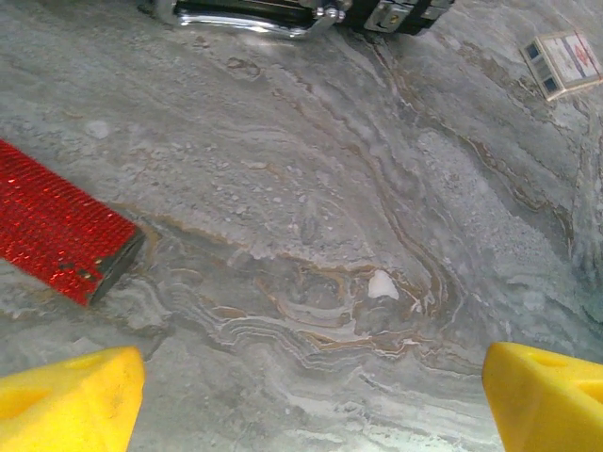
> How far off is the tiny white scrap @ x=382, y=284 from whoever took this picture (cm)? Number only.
22.7
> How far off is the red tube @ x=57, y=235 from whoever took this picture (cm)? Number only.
13.9
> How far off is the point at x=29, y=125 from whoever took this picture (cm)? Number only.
17.6
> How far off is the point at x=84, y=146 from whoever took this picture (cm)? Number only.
18.3
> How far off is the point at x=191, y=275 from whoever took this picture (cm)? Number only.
18.5
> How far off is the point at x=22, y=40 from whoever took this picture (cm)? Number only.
18.5
